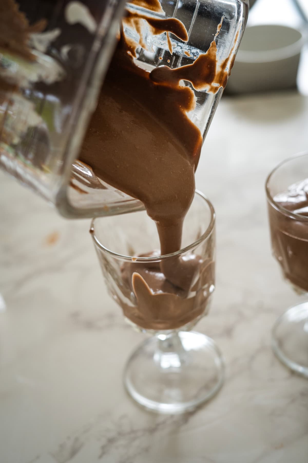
Which is more close to camera, the glass base at 174,372 or the glass rim at 165,255? glass rim
What is the distance between the camera and the glass stem, in cm? No need to be exact. Leave out the unit. 51
Looking at this photo, what's the depth of pixel 5,385, in cm? No need to be exact. Leave out the unit. 48
Report the depth value at pixel 3,213. (in cm) No need to be exact. Leave out the unit. 61
does pixel 65,169 sit further than 10 cm away from the lens yes
Give me the depth of pixel 258,279. (in cm) No need to be exact. Leave out the unit. 53
